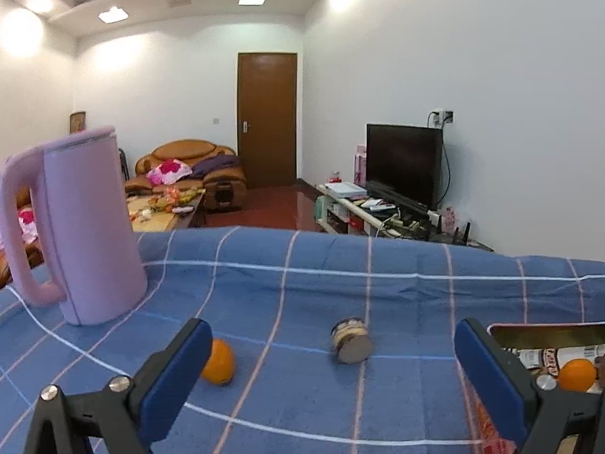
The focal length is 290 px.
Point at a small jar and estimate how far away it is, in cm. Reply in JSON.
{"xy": [350, 340], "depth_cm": 23.5}
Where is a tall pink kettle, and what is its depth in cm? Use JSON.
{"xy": [86, 231], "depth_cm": 23.2}
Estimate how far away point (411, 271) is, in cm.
30.2
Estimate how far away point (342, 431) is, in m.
0.175
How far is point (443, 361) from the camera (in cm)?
23.8
